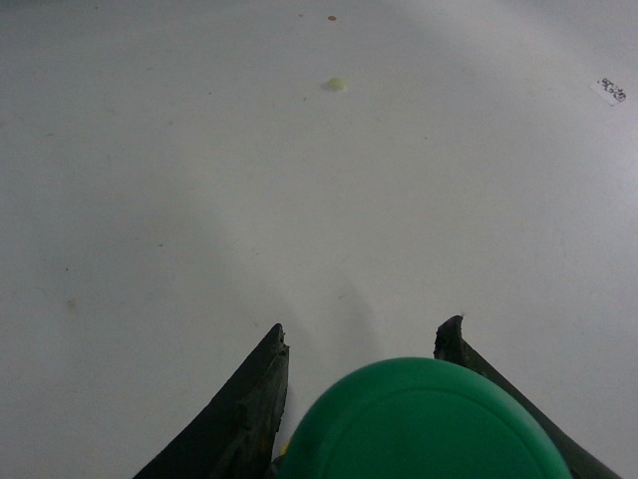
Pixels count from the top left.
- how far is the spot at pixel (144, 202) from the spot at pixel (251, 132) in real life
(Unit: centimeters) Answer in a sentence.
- The vector from the spot at pixel (251, 132) to the spot at pixel (144, 202) has a length of 5.6 centimeters.
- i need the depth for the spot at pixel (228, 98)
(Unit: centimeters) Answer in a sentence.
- Seen from the camera, the spot at pixel (228, 98) lies at a depth of 18.9 centimeters.
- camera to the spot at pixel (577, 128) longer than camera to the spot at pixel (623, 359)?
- Yes
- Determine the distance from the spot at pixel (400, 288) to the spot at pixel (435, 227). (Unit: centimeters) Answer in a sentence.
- The straight-line distance between the spot at pixel (400, 288) and the spot at pixel (435, 227) is 3.3 centimeters.
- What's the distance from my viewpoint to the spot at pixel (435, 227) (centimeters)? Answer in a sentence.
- From where the picture was taken, the spot at pixel (435, 227) is about 16.1 centimeters away.
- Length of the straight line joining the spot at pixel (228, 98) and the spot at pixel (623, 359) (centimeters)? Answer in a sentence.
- distance from the spot at pixel (228, 98) to the spot at pixel (623, 359) is roughly 19.3 centimeters
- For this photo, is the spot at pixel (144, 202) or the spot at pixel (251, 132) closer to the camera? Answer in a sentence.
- Looking at the spot at pixel (144, 202) and the spot at pixel (251, 132), what sits nearer the lens is the spot at pixel (144, 202).
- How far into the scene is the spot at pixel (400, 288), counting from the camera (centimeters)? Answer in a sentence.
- The camera sees the spot at pixel (400, 288) at a depth of 14.5 centimeters.
